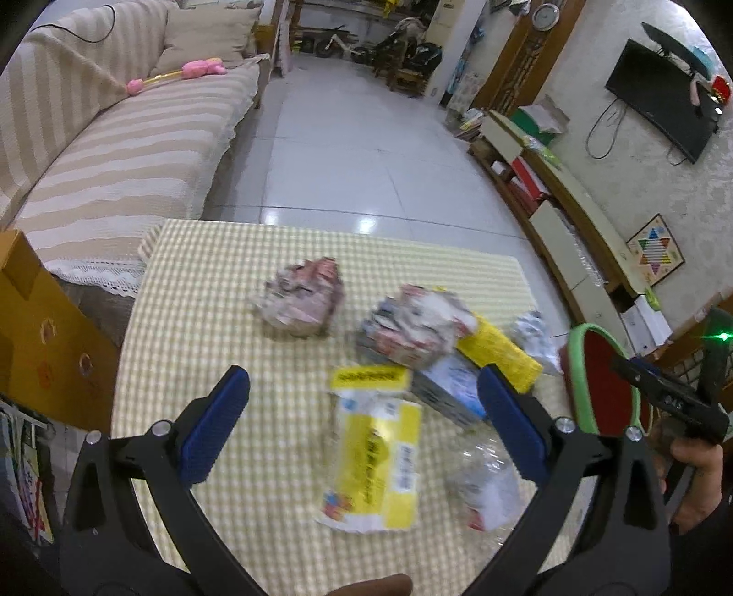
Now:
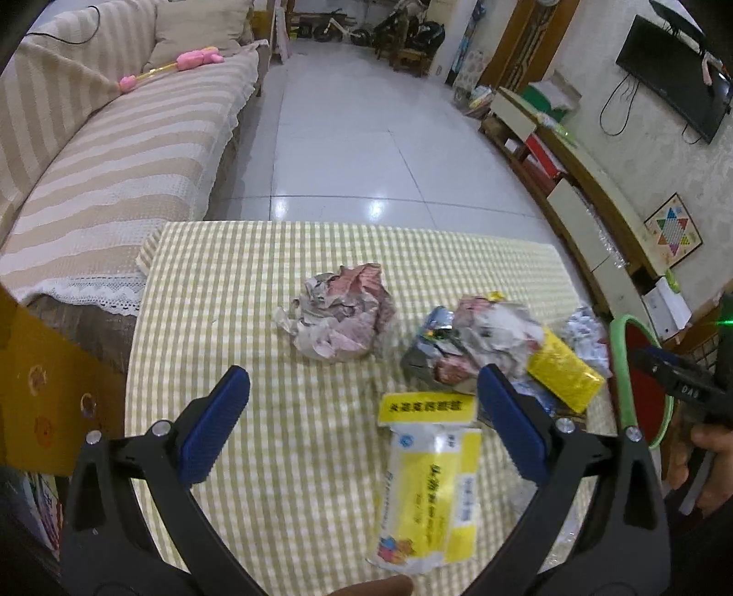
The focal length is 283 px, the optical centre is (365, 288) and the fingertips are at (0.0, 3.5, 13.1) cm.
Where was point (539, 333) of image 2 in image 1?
[472, 320]
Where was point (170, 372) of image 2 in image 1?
[160, 349]
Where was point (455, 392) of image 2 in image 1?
[392, 363]
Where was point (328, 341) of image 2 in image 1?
[288, 313]
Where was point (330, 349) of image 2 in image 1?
[288, 318]
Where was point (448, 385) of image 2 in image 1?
[384, 355]
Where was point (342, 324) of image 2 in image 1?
[301, 302]
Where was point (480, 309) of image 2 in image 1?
[417, 295]
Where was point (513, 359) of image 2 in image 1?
[440, 336]
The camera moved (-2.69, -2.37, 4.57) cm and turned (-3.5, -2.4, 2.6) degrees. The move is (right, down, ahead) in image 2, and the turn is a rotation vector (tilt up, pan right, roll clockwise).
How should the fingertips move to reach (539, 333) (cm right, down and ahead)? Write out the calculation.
In image 1: (472, 320)
Lens distortion: too large to triangulate
Estimated depth ≈ 16.9 cm
Right of the camera ≈ 12.2 cm
Down from the camera ≈ 3.2 cm
From the fingertips = (right, down, depth) - fingertips = (12.2, 3.2, 16.9) - (0.0, 3.5, 13.1) = (12.2, -0.3, 3.8) cm
Between the fingers? no
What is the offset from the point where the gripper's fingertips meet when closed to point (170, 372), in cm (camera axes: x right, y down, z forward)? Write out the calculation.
In image 1: (160, 349)
Lens distortion: too large to triangulate
Estimated depth ≈ 17.6 cm
Right of the camera ≈ -15.4 cm
Down from the camera ≈ 6.7 cm
From the fingertips = (right, down, depth) - fingertips = (-15.4, 6.7, 17.6) - (0.0, 3.5, 13.1) = (-15.4, 3.2, 4.5) cm
Between the fingers? no
